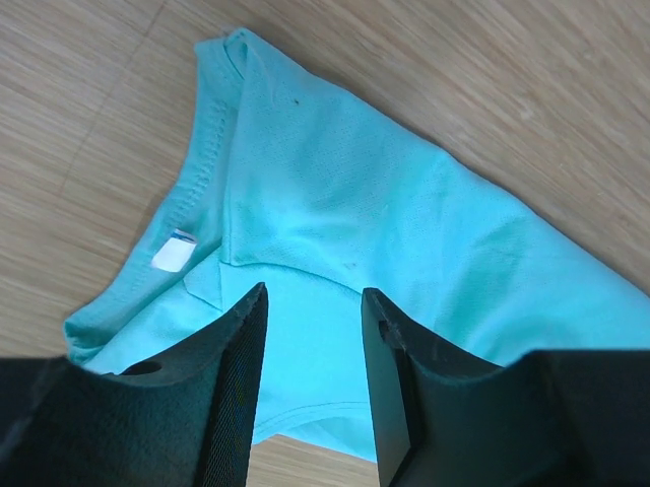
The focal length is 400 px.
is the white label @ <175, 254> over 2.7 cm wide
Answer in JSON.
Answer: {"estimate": false}
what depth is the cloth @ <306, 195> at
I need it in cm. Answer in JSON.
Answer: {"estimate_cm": 18.9}
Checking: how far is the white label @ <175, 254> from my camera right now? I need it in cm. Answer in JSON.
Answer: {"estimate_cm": 18.9}
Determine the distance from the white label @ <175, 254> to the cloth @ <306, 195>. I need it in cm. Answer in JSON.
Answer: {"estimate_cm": 6.8}
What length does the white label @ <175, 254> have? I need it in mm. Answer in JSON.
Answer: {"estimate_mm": 22}
